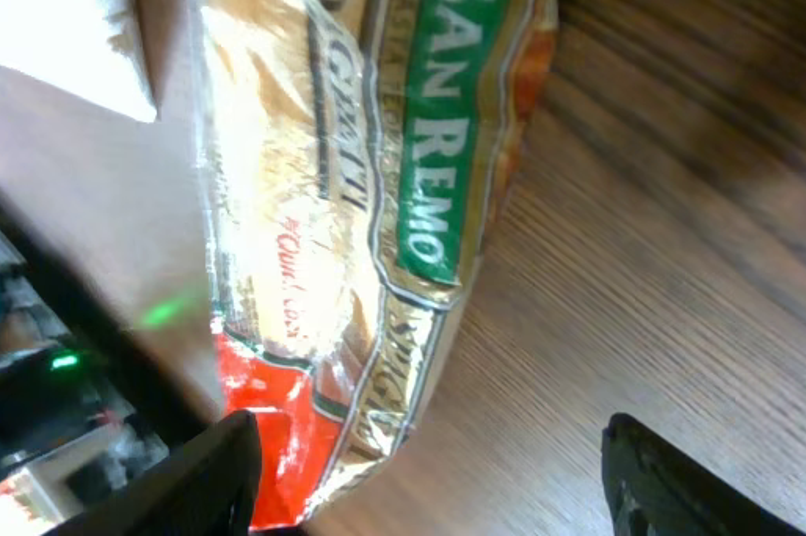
Question: In this picture, the white packet located at (x=46, y=24) is left of the gripper or right?
Options: left | right
Answer: left

